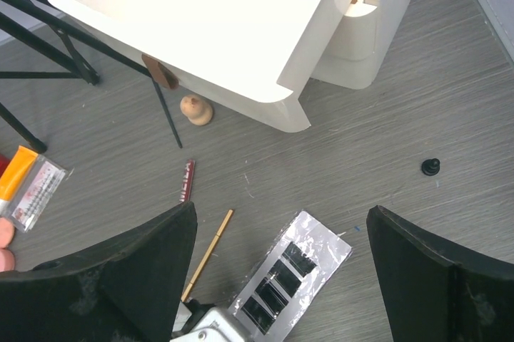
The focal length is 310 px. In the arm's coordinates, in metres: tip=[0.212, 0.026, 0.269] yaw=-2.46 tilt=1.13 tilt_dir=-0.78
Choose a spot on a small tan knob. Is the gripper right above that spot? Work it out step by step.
Small tan knob: pixel (196, 110)
Going straight down, the gripper lands at: (330, 236)
Gap right in the image ~ -0.177 m
Gap up in the image ~ 0.175 m
Image right, in the arm's axes = (cos(yaw), sin(yaw)) = (cos(-2.46), sin(-2.46)) = (-0.777, -0.630)
Image up, in the arm's axes = (-sin(yaw), cos(yaw)) = (0.630, -0.777)
Move = gap right * image right + gap up * image up = -0.177 * (-0.777, -0.630) + 0.175 * (0.630, -0.777) = (0.248, -0.024) m
Goal = tip + move = (0.212, 0.026) + (0.248, -0.024) = (0.460, 0.002) m
Length of the move = sqrt(0.248**2 + (-0.024)**2) = 0.249 m
Lined up (within 0.02 m)? 0.249 >= 0.02, so no
